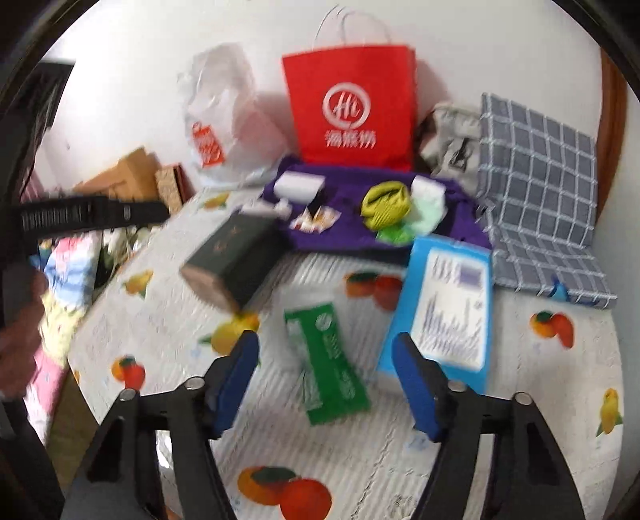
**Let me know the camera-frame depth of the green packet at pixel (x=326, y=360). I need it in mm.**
222 mm

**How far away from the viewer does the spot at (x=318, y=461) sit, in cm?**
16.4 cm

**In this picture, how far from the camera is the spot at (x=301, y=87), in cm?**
35.7 cm

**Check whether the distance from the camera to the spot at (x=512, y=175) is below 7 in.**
No

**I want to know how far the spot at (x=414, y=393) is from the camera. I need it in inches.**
3.2 in

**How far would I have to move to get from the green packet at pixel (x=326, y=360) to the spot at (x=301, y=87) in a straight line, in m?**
0.448 m

